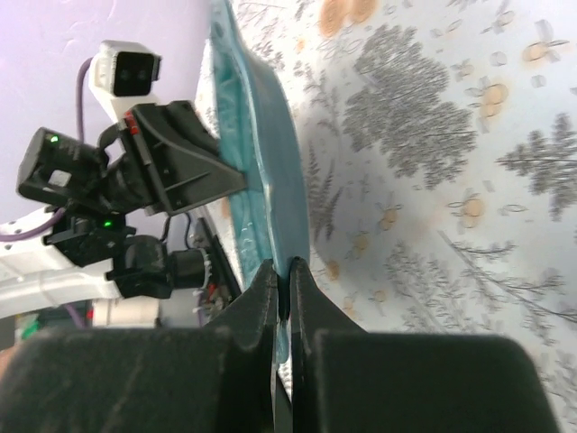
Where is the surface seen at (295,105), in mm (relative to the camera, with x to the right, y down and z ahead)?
(6, -115, 355)

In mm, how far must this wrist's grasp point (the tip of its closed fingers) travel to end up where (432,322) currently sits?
120

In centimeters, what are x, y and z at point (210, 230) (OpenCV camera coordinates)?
(-13.2, 1.7, 59.8)

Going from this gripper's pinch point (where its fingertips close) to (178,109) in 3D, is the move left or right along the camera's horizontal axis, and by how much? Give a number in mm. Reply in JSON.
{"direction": "left", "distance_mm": 101}

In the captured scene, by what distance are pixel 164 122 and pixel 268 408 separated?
290 millimetres

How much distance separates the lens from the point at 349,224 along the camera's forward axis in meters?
0.285

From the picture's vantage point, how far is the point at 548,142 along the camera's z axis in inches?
6.37

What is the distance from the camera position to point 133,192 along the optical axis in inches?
13.62

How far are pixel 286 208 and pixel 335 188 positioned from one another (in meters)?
0.173

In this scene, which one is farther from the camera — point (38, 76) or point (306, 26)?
point (38, 76)

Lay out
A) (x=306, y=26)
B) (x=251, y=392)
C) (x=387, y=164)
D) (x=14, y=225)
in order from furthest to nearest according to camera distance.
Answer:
(x=14, y=225) → (x=306, y=26) → (x=387, y=164) → (x=251, y=392)

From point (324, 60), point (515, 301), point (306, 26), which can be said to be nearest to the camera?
point (515, 301)

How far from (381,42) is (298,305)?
0.753ft

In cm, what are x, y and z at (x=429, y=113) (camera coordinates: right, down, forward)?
(8.7, -6.6, 21.8)

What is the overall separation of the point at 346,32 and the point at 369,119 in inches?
3.24

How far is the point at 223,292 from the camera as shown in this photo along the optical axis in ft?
1.717

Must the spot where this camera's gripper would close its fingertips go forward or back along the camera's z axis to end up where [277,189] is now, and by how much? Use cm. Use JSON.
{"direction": "back", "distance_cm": 2.0}

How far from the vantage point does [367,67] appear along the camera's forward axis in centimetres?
26.6

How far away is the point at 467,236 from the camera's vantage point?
0.196 meters

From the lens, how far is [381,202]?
253mm

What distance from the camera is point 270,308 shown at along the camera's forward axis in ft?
0.299

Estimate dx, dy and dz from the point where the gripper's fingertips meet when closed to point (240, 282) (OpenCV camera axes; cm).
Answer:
(-6.4, 6.5, 32.9)

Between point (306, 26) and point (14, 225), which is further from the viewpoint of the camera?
point (14, 225)

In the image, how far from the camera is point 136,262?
0.486 meters

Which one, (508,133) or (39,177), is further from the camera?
(39,177)

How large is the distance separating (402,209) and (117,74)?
0.876ft

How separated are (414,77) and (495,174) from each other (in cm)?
8.6
